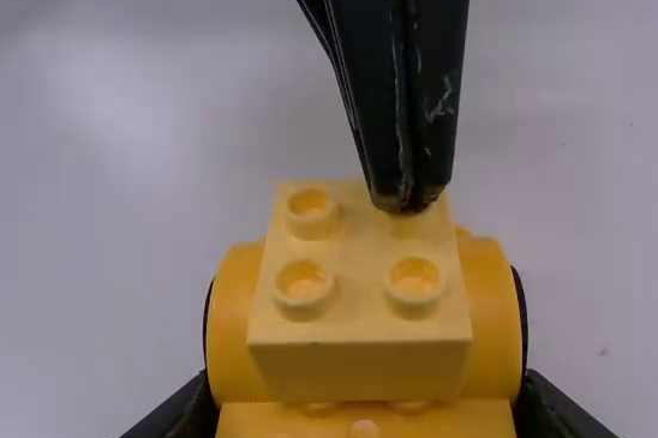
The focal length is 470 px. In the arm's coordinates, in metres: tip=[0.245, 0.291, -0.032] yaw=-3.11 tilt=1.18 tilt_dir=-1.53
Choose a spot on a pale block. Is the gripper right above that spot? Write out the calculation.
Pale block: pixel (360, 354)
Going straight down, the gripper lands at: (368, 400)
Offset right in the image ≈ 0.000 m
Offset up in the image ≈ -0.005 m (measured in the arm's xy plane; from this camera angle, the point appears above the landing spot)
Image right, in the arm's axes = (cos(yaw), sin(yaw)) = (cos(-3.11), sin(-3.11)) = (-1.000, -0.032)
Image up, in the arm's axes = (-sin(yaw), cos(yaw)) = (0.032, -1.000)
Move = offset right × image right + offset up × image up = 0.000 × (-1.000, -0.032) + (-0.005) × (0.032, -1.000) = (0.000, 0.005) m
Target = tip + move = (0.245, 0.291) + (0.000, 0.005) = (0.245, 0.296) m
Distance to move = √(0.000² + 0.005²) = 0.005 m
Lined up (within 0.02 m)? 0.005 < 0.02, so yes
